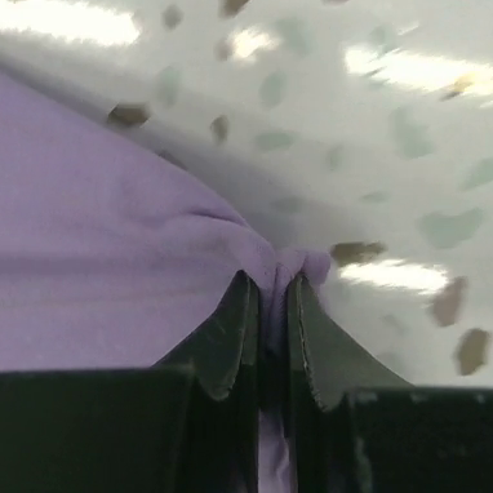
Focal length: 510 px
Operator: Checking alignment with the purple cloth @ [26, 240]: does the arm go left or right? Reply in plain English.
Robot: Left, judging by the image.
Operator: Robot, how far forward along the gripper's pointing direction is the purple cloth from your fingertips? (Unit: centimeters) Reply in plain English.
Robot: 2.0 cm ahead.
